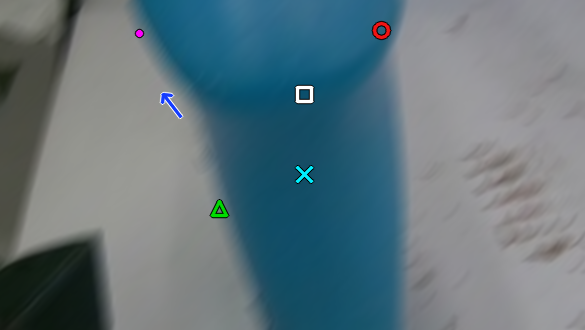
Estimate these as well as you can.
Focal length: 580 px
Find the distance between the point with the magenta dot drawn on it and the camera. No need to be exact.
17 inches
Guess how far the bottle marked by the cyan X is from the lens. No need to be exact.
4 inches
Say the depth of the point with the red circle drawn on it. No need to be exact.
4 inches
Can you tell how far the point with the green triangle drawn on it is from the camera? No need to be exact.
11 inches
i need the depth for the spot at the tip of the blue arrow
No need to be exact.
14 inches
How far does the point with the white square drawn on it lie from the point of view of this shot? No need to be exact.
4 inches
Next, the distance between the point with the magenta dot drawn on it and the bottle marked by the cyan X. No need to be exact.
14 inches
